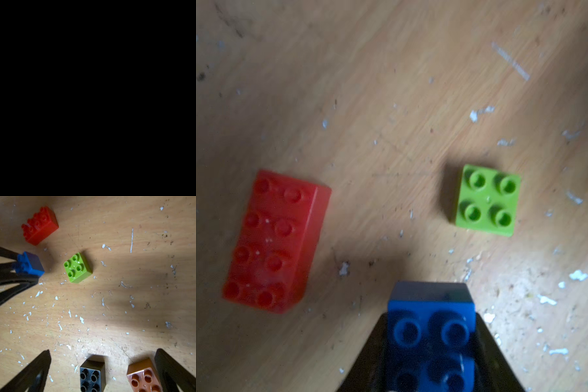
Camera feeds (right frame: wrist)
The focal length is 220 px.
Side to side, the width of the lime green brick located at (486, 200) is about 3.1 centimetres.
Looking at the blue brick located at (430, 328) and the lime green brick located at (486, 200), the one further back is the lime green brick.
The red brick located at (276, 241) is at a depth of 10.8 centimetres.
